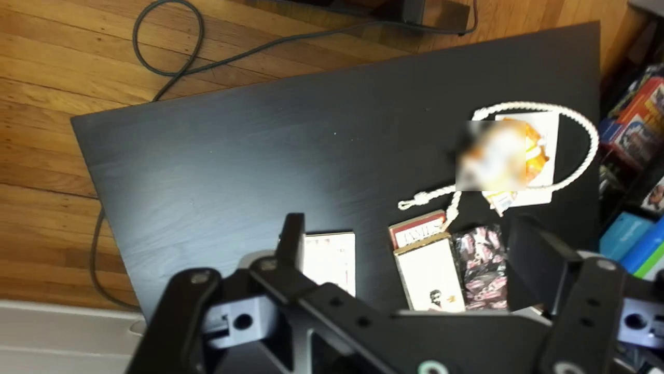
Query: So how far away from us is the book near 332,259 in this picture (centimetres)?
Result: 69.3 cm
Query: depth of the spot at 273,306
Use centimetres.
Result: 10.9 cm
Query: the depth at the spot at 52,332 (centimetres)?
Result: 106.4 cm
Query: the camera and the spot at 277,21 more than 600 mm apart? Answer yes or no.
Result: yes
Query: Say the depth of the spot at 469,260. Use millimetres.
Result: 723 mm
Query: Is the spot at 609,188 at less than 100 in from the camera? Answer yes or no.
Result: yes
